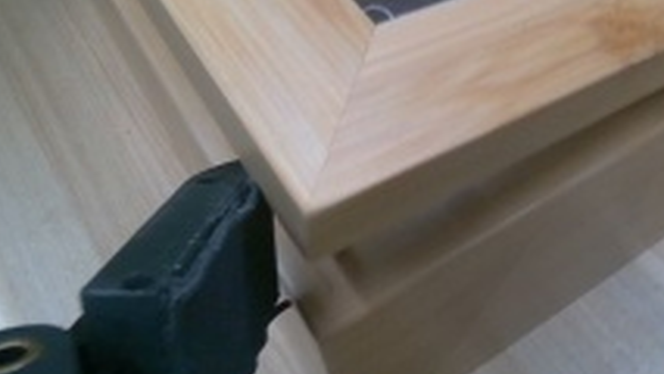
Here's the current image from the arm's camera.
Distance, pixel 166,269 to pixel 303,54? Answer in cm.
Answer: 3.3 cm
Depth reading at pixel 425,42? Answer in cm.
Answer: 8.7 cm
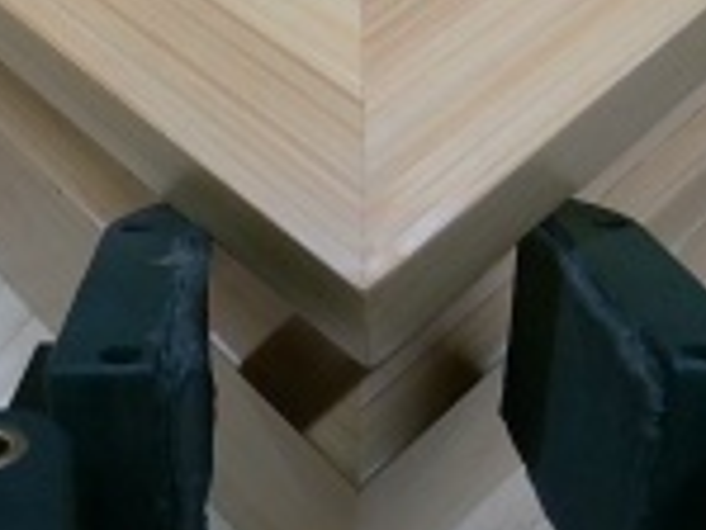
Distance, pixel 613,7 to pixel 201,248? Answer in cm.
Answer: 4.9 cm
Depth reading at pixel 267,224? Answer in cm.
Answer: 9.3 cm
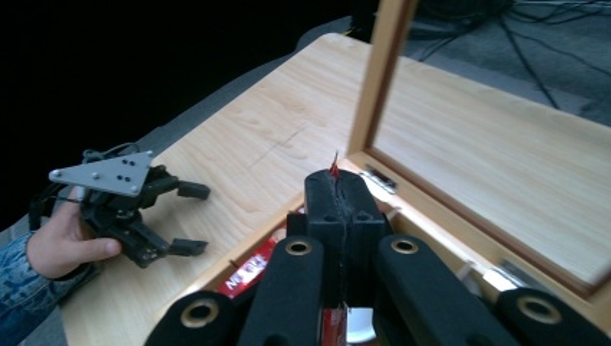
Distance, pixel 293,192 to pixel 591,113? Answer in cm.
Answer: 127.9 cm
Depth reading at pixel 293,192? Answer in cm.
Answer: 40.0 cm
